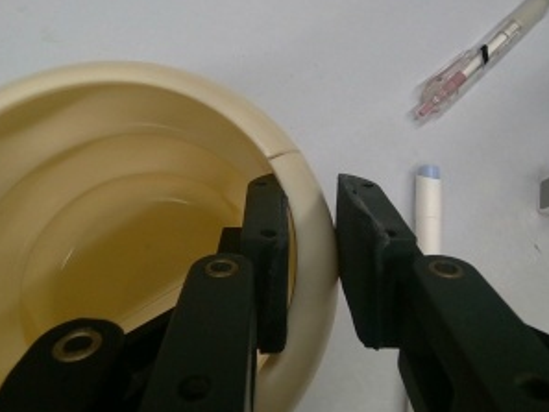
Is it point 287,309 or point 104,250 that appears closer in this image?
point 287,309

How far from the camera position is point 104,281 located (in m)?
0.17

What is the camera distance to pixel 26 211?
13.5cm

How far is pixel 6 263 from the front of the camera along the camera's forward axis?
0.424ft

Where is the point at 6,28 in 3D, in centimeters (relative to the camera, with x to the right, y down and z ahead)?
(-13.1, -8.7, 19.7)

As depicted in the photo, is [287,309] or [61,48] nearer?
[287,309]

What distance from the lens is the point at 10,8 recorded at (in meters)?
0.20

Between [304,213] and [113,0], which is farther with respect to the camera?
[113,0]

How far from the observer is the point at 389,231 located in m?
0.08

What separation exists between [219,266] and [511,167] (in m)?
0.21

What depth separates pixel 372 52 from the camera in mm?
226

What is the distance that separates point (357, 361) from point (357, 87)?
14.0cm

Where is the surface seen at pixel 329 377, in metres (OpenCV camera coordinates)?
(0.024, 0.075, 0.175)

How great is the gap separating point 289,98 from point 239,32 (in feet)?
0.15

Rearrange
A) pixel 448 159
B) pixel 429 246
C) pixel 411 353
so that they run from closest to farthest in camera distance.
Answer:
pixel 411 353 → pixel 429 246 → pixel 448 159

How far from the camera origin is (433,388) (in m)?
0.07

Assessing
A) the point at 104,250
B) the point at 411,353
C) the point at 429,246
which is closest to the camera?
the point at 411,353

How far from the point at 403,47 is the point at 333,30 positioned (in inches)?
1.68

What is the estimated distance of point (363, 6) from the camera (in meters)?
0.23

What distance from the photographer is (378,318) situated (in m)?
0.08

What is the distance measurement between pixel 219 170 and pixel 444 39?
0.17m

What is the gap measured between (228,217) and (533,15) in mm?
235

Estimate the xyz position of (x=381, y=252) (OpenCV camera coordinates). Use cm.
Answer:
(2.1, 0.9, 7.7)
